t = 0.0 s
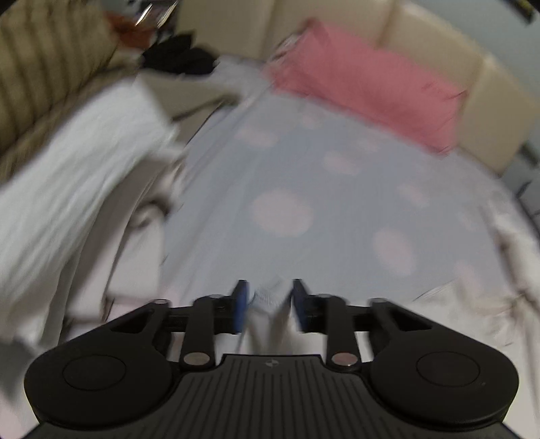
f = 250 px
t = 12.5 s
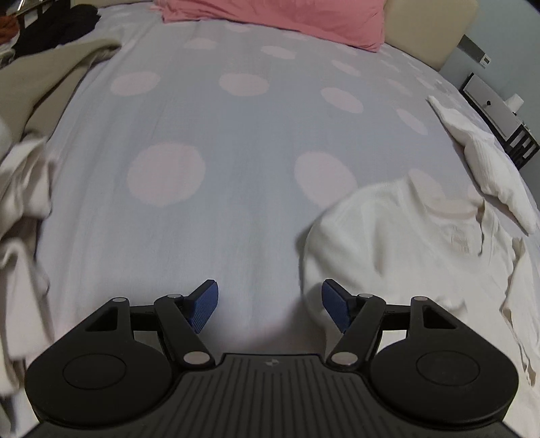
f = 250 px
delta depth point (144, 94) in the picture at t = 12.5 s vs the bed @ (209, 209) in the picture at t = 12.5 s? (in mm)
57

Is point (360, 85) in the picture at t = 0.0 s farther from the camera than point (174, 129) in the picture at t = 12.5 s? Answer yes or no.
Yes

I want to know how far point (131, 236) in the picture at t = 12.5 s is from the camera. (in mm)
157

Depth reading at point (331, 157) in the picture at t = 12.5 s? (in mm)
246

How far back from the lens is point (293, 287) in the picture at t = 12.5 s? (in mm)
167

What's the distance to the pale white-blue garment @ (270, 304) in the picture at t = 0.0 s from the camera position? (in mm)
196

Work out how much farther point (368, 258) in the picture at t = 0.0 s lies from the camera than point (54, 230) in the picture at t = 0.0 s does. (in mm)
172

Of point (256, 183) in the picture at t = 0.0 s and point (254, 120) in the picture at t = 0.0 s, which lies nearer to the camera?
point (256, 183) in the picture at t = 0.0 s

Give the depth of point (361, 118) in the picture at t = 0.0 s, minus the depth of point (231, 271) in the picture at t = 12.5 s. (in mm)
494

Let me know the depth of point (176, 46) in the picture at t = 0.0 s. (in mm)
591

